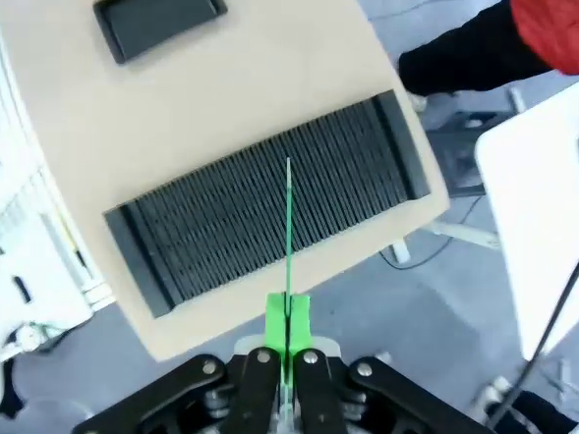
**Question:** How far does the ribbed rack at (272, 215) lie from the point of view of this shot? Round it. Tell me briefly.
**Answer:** From the lens, the ribbed rack at (272, 215) is about 53cm away.

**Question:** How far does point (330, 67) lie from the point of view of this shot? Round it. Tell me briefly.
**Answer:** From the lens, point (330, 67) is about 54cm away.

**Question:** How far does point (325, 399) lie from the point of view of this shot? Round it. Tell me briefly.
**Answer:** From the lens, point (325, 399) is about 8cm away.

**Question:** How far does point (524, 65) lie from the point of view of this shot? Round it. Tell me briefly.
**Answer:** From the lens, point (524, 65) is about 77cm away.

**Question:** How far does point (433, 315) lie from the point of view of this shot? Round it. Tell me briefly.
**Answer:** From the lens, point (433, 315) is about 165cm away.

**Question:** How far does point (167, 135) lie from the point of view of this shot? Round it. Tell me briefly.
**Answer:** From the lens, point (167, 135) is about 52cm away.

